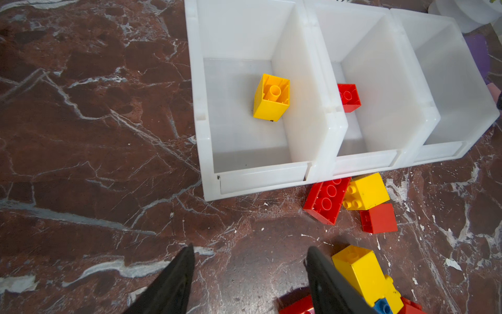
left or right of the jaws: the loose yellow block at (359, 272)
Don't guess: give "NOT_FOUND" if it isn't shown.
right
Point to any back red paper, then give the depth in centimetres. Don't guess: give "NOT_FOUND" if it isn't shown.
NOT_FOUND
